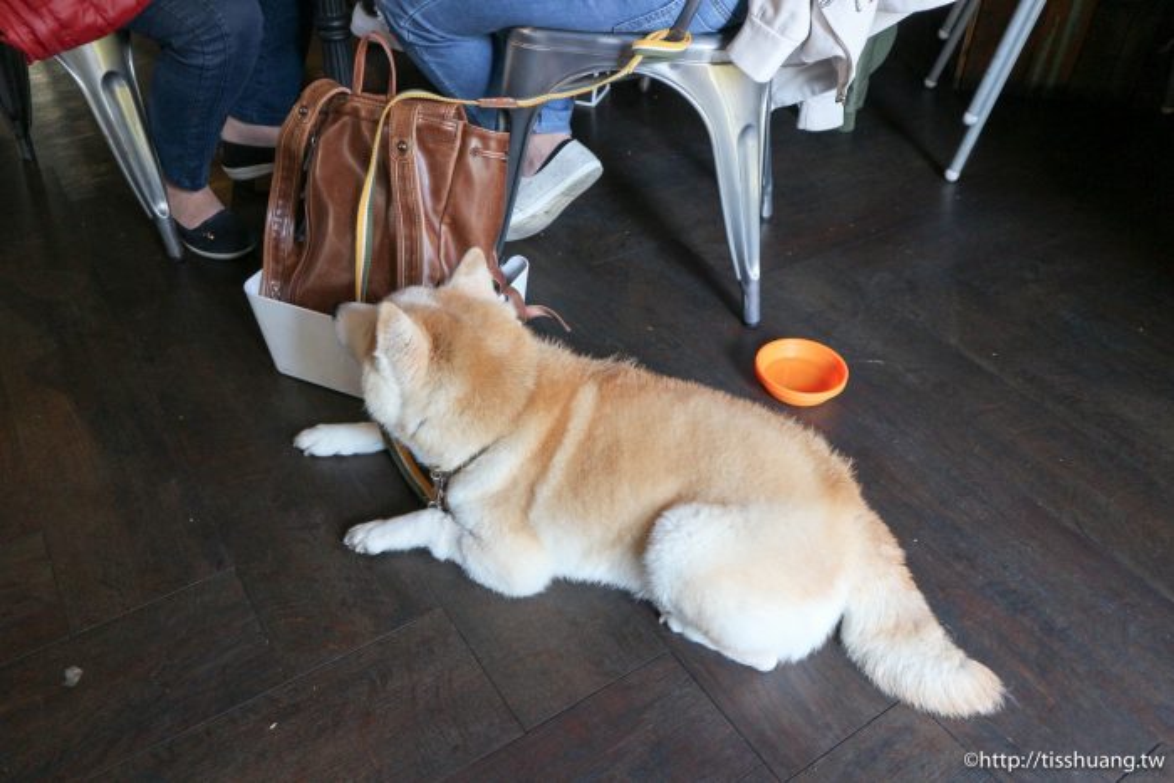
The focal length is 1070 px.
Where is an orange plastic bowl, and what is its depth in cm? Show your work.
Location: (800, 371)
Endpoints: (755, 361), (847, 381)
Apparent size = √((847 - 755)² + (381 - 361)²) = 94 px
Actual size ≈ 13.4 cm
Depth = focal length × actual size / apparent size = 1070 × 13.4 / 94 = 152.5 cm
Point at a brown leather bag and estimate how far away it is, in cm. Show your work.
Location: (403, 197)
Endpoints: (265, 250), (503, 133)
Apparent size = √((503 - 265)² + (250 - 133)²) = 265 px
Actual size ≈ 32.5 cm
Depth = focal length × actual size / apparent size = 1070 × 32.5 / 265 = 131.2 cm
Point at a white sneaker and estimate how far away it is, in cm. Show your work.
Location: (552, 188)
Endpoints: (505, 237), (589, 150)
Apparent size = √((589 - 505)² + (237 - 150)²) = 121 px
Actual size ≈ 19.4 cm
Depth = focal length × actual size / apparent size = 1070 × 19.4 / 121 = 171.6 cm
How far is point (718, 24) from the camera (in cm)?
137.3
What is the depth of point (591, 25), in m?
1.346
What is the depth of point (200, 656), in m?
1.151
